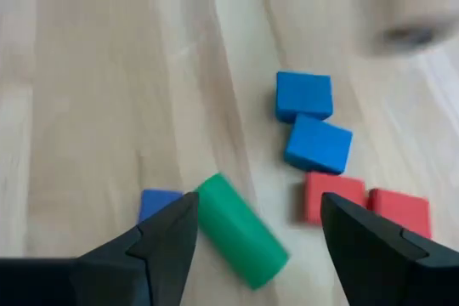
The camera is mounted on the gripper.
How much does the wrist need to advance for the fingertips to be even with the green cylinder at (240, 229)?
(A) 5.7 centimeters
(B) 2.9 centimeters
B
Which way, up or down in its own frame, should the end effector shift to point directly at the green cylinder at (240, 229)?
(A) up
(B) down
B
